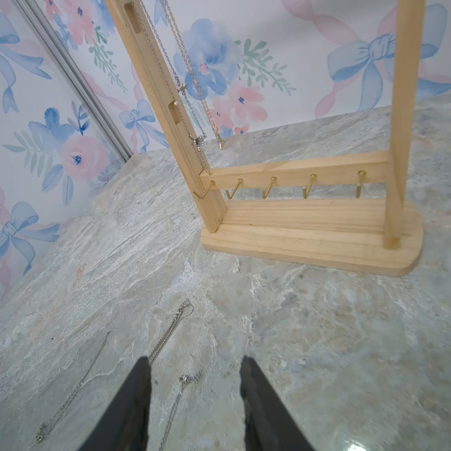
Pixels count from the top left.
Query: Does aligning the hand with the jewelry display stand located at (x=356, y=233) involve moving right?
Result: yep
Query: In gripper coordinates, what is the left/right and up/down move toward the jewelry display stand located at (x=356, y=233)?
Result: right by 0.167 m; down by 0.041 m
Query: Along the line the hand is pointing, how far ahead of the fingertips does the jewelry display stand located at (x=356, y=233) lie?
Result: around 0.178 m
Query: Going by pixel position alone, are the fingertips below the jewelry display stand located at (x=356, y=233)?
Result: yep
